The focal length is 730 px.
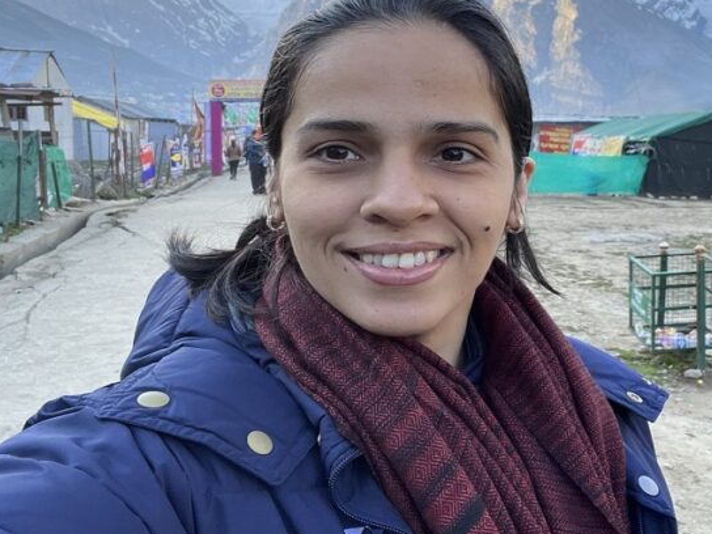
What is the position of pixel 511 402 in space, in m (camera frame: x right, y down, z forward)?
(0.30, 0.26, 1.39)

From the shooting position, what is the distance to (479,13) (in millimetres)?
1381

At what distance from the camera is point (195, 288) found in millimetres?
1593

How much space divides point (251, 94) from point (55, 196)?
25.9m

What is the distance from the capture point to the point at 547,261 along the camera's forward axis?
35.9ft

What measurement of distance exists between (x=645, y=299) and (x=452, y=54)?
219 inches

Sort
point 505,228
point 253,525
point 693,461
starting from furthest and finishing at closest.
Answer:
point 693,461, point 505,228, point 253,525

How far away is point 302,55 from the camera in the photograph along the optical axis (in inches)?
52.8

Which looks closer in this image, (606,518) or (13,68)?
(606,518)

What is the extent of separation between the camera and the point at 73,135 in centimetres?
3667

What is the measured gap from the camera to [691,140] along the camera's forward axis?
2287 centimetres

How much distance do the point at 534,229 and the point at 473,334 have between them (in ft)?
44.1

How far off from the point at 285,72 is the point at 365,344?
1.79ft

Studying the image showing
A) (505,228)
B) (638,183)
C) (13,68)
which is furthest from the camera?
(13,68)

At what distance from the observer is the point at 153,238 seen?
1279cm

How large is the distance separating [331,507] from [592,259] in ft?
35.0

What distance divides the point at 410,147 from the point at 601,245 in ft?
39.7

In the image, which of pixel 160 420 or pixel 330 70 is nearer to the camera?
pixel 160 420

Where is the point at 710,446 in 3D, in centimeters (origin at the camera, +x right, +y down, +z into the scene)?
(221, 113, 441)

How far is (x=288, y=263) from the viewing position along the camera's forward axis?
1.40 meters

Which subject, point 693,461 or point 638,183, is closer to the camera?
point 693,461

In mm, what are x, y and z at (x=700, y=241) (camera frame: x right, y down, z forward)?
(6422, -447, 12889)

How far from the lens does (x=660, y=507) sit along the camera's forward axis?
133 cm
